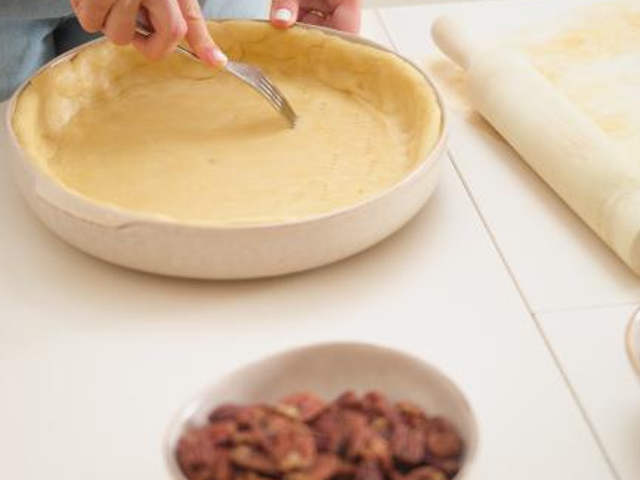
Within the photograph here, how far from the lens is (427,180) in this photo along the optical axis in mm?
925

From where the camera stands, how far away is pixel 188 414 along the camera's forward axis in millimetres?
640

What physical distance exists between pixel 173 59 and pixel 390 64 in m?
0.25

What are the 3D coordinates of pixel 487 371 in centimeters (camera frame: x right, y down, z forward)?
(12, 10, 78)

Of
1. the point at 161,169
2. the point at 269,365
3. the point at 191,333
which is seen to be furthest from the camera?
the point at 161,169

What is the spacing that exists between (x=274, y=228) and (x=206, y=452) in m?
0.26

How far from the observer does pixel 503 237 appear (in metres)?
0.95

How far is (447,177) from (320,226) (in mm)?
237

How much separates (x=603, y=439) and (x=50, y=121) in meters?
0.61

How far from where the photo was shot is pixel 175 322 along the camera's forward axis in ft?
2.75

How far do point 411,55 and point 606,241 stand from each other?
48 centimetres

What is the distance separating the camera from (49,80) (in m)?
1.06

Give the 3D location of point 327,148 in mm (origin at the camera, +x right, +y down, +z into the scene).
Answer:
(7, -88, 1023)

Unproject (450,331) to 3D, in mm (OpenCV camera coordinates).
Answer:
(100, 70, 822)

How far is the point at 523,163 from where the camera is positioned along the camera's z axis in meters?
1.07

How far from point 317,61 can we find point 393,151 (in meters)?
0.20

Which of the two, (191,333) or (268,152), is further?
(268,152)

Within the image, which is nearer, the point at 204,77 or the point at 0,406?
the point at 0,406

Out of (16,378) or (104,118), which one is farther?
(104,118)

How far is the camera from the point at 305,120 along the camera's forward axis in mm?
1079

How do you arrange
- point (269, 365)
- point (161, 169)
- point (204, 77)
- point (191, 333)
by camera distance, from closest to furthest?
point (269, 365) → point (191, 333) → point (161, 169) → point (204, 77)

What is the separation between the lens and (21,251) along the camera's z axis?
92cm

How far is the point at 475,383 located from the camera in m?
0.77
